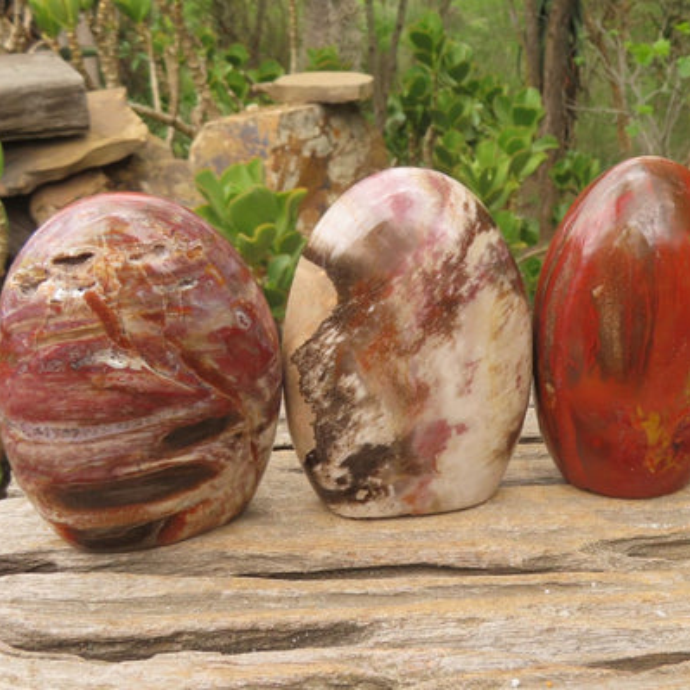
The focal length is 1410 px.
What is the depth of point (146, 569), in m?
0.503
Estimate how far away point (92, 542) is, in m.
0.499
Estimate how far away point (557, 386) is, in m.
0.518
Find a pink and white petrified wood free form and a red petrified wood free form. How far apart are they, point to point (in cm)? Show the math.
Pink and white petrified wood free form: at (405, 348), depth ≈ 50.0 cm
Red petrified wood free form: at (638, 331), depth ≈ 50.1 cm
Offset across the image ≈ 8.3 cm
Depth offset = 50.1 − 50.0 = 0.1 cm
Distance = √(offset across the image² + depth offset²) = √(8.3² + 0.1²) = 8.3 cm
